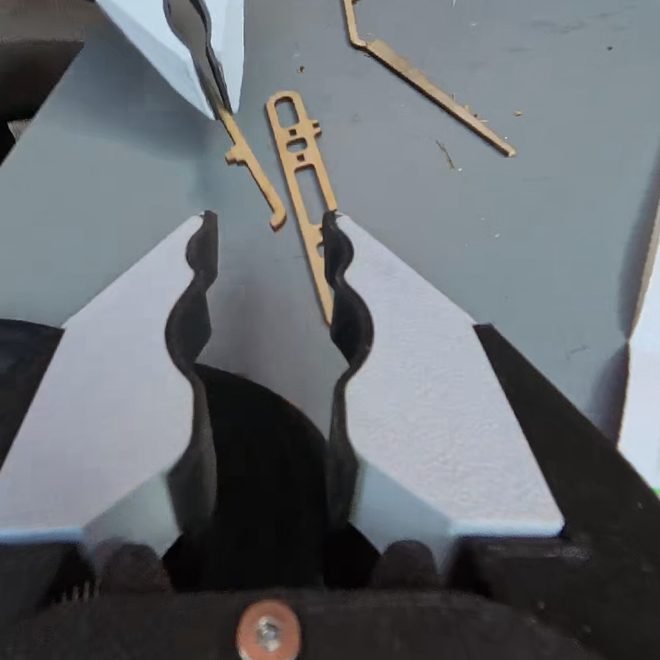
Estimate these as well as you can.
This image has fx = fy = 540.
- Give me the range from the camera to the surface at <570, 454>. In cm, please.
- Approximately 7.8 cm
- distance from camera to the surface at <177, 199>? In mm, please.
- Approximately 228 mm
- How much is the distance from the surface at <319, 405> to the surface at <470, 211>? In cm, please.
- Approximately 9.7 cm
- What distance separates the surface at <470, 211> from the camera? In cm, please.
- Approximately 21.3 cm
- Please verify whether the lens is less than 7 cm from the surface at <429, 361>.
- No
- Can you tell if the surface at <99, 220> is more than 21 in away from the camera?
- No
